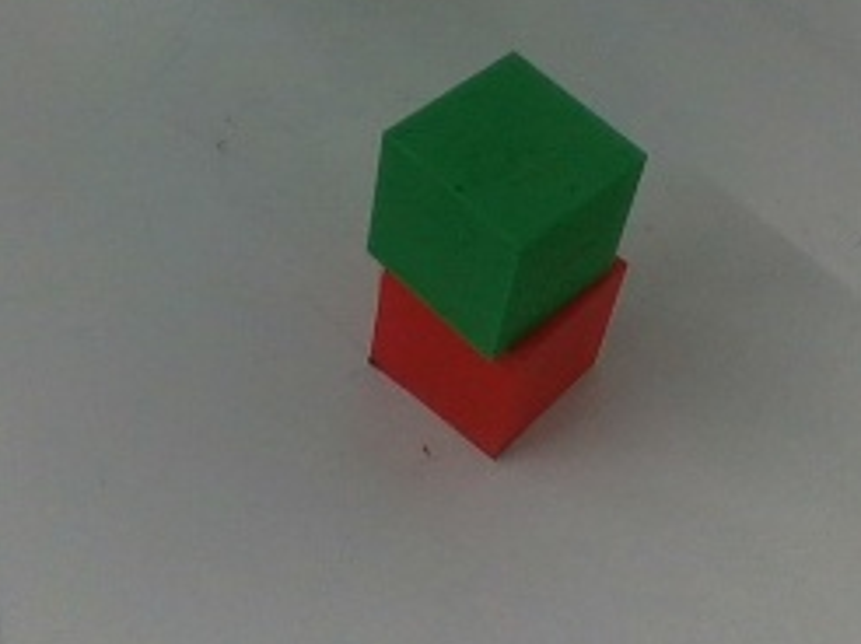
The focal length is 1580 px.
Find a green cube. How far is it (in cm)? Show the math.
Pixel: (509, 169)
Edges: (414, 293), (583, 105)
Size in pixels = √((583 - 414)² + (293 - 105)²) = 253 px
Physical size ≈ 6.7 cm
Distance from the camera = focal length · physical size / size in pixels = 1580 · 6.7 / 253 = 41.8 cm
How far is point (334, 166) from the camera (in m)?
0.526
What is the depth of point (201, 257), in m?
0.494
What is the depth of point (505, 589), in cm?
43.0
